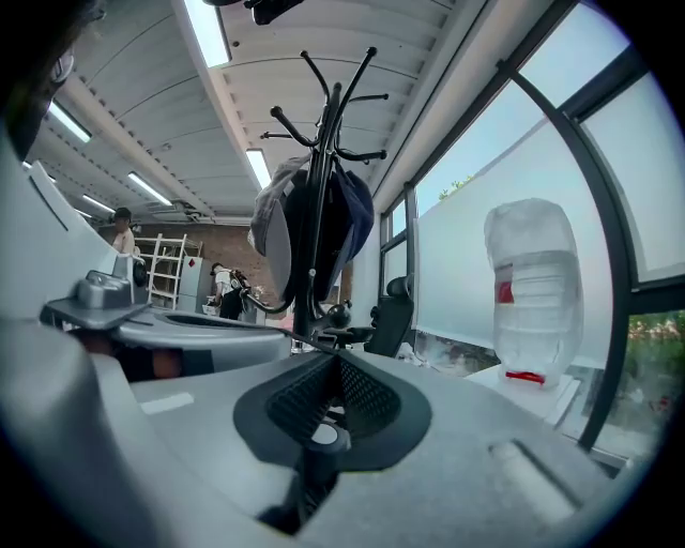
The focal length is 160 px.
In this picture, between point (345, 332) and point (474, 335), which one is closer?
point (474, 335)

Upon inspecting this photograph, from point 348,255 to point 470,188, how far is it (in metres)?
1.374

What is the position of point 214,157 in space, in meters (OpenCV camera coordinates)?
(-1.729, -1.533, 1.593)

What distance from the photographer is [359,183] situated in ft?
0.982

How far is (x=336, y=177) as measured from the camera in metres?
0.280

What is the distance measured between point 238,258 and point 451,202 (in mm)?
3812

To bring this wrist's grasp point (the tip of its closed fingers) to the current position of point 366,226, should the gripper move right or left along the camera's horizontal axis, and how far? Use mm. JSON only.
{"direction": "right", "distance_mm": 52}

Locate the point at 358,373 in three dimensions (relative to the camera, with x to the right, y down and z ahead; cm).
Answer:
(0.9, 5.7, 8.0)

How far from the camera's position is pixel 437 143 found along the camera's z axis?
120.8 centimetres

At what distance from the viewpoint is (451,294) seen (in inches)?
46.07

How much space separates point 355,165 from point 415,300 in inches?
75.57

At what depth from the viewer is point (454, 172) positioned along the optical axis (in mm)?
1147

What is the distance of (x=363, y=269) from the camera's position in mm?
2673

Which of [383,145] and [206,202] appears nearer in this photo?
[383,145]

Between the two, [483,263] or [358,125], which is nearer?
[483,263]

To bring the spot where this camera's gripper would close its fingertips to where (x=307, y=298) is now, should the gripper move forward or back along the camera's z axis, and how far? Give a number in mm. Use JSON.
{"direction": "forward", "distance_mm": 128}

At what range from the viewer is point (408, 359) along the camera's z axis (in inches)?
50.96

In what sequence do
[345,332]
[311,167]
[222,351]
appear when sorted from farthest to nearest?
[345,332] > [311,167] > [222,351]

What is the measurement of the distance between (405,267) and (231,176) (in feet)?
9.382

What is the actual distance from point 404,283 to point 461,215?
784mm

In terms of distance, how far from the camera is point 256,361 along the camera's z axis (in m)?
0.084

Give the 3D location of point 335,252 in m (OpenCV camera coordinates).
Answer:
(-0.009, -0.029, 0.256)

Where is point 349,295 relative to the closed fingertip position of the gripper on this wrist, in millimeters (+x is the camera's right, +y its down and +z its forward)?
(179, 484, 3163)

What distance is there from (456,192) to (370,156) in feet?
4.383

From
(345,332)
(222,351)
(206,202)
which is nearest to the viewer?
(222,351)

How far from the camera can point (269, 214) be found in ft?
0.685

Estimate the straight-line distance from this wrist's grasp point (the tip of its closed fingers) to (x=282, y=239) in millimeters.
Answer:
154
